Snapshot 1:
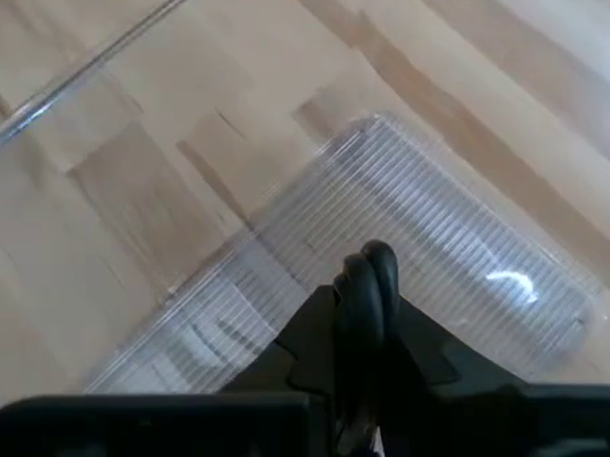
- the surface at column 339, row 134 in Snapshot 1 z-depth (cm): 19.0
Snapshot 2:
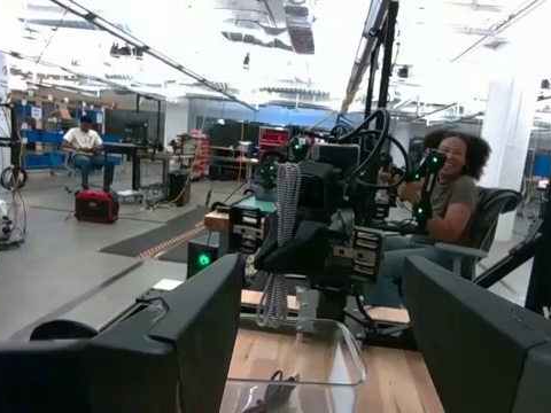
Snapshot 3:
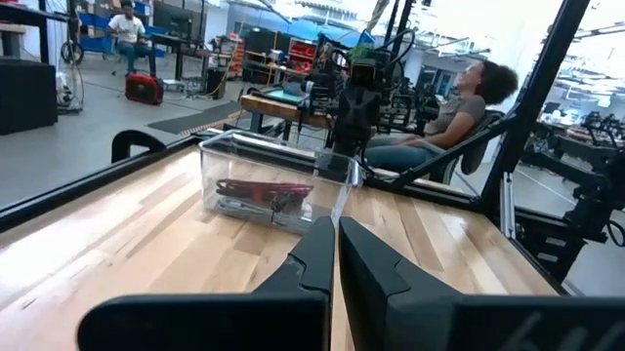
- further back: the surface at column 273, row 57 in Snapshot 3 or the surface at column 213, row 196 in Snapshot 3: surface at column 273, row 57 in Snapshot 3
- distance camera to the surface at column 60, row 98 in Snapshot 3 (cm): 349.0
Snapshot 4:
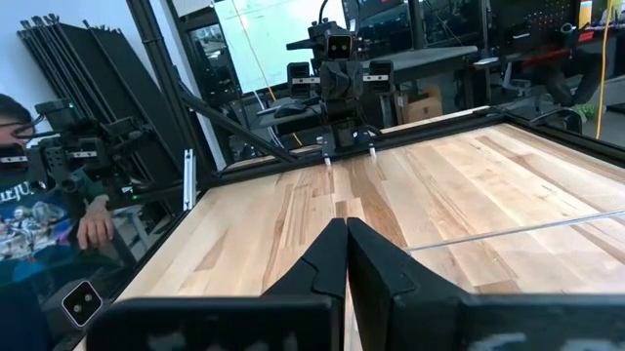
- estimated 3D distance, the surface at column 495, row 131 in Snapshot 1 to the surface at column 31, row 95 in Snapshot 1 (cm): 21.0
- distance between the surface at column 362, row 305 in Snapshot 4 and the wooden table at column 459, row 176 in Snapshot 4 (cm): 49.7
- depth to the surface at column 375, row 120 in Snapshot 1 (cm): 19.1
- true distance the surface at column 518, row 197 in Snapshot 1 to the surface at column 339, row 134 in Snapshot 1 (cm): 8.0
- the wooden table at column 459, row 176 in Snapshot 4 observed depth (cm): 52.4
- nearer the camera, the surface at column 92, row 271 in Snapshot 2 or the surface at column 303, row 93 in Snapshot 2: surface at column 92, row 271 in Snapshot 2
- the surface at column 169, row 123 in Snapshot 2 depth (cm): 592.1
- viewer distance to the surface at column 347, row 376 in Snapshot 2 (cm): 46.9
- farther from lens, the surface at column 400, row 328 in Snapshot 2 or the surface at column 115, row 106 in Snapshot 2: surface at column 115, row 106 in Snapshot 2
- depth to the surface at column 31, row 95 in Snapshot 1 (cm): 20.0
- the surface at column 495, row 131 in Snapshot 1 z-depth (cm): 18.9
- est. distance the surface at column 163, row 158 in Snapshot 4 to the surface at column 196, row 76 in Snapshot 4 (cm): 112.1
